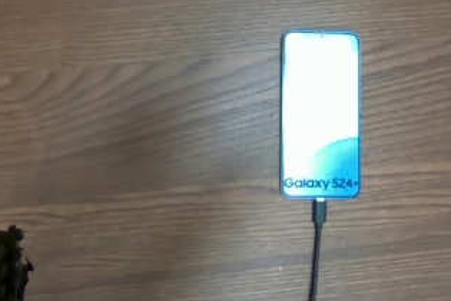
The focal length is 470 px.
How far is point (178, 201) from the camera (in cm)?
43.5
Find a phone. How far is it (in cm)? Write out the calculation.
Location: (322, 79)
Edges: (320, 30), (320, 198)
Size in pixels = 198 - 30 = 168 px
Physical size ≈ 16.0 cm
Distance = focal length * physical size / size in pixels = 470 * 16.0 / 168 = 44.8 cm
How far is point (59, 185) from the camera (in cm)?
42.8
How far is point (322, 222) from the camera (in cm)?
44.1
